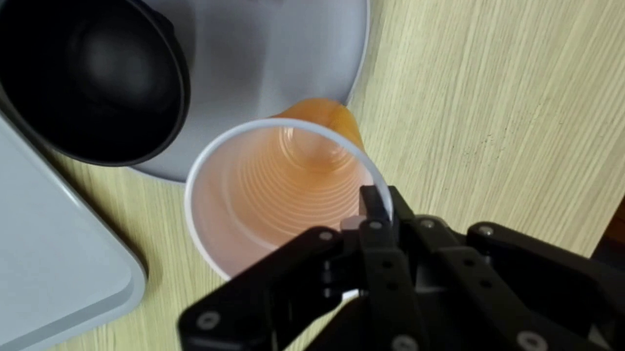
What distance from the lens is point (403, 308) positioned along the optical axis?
8.1cm

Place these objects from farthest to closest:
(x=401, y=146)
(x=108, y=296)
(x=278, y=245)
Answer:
(x=108, y=296) → (x=401, y=146) → (x=278, y=245)

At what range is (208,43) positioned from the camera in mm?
275

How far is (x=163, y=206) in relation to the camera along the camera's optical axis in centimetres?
33.6

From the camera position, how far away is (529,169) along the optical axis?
0.318m

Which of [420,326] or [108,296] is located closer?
[420,326]

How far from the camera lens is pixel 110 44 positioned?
270 mm

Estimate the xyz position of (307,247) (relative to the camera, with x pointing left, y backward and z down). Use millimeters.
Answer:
(2, -115, 23)

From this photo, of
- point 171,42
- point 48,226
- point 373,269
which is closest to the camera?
point 373,269

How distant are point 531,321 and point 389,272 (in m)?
0.033

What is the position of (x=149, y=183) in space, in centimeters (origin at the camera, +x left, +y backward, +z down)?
(15.1, -32.6, 0.6)

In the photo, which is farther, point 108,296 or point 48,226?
point 108,296

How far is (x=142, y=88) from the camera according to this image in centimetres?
28.2

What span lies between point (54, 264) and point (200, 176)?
32.1cm

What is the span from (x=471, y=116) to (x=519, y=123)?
1.62 inches

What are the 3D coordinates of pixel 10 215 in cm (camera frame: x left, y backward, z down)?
(28.9, -34.1, 3.8)

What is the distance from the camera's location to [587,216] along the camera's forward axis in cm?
33.9

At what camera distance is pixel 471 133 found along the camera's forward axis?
0.304 meters

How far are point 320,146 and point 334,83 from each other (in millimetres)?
62

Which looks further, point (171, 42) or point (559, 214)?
point (559, 214)

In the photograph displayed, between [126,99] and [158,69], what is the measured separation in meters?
0.036

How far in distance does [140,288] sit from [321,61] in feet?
0.930

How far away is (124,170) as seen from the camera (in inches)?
12.65
